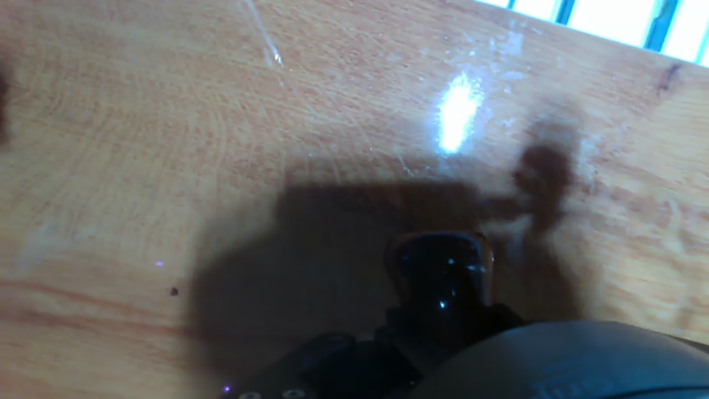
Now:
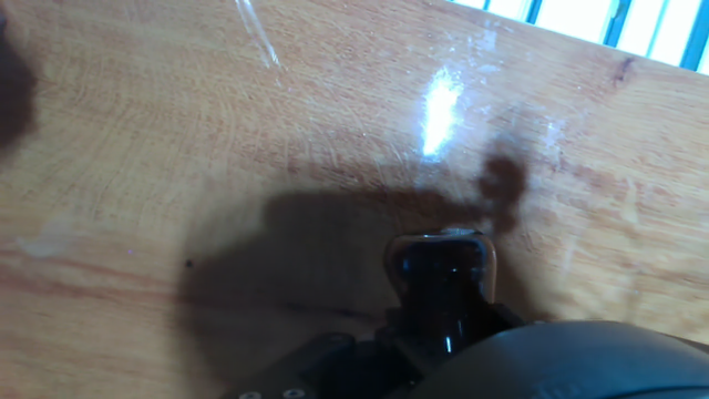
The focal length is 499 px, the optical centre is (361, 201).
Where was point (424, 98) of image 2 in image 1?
[439, 108]
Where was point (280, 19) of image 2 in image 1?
[277, 19]
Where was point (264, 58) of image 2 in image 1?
[258, 62]
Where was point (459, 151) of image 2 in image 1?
[478, 169]
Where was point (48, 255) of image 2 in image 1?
[20, 279]
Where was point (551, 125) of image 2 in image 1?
[584, 141]
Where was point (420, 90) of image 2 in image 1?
[434, 99]
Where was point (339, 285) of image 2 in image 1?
[341, 317]
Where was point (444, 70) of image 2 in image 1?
[463, 77]
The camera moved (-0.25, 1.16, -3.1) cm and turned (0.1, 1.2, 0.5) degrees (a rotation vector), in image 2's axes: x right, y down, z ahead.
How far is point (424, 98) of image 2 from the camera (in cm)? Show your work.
Match in image 1: (439, 108)
Lens distortion: small
Corrected for the turn = (439, 108) rotated by (-0.1, -1.2, -0.5) degrees = (427, 109)
Parallax in y = 109 − 98 = 11 px
Pixels from centre = 109 − 201 = -92 px
Depth = (focal length × move down − pixels from centre × move ahead) ÷ parallax = (499 × 1.16 − (-92) × (-3.1)) ÷ 11 = (578.84 − 285.2) ÷ 11 = 293.64 ÷ 11 = 26.7 cm
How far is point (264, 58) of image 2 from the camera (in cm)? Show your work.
Match in image 1: (258, 62)
Lens distortion: small
Corrected for the turn = (258, 62) rotated by (-0.1, -1.2, -0.5) degrees = (246, 63)
Parallax in x = 246 − 264 = -18 px
Pixels from centre = 246 − 361 = -115 px
Depth = (focal length × move right − pixels from centre × move ahead) ÷ parallax = (499 × (-0.25) − (-115) × (-3.1)) ÷ (-18) = (-124.75 − 356.5) ÷ (-18) = -481.25 ÷ (-18) = 26.7 cm
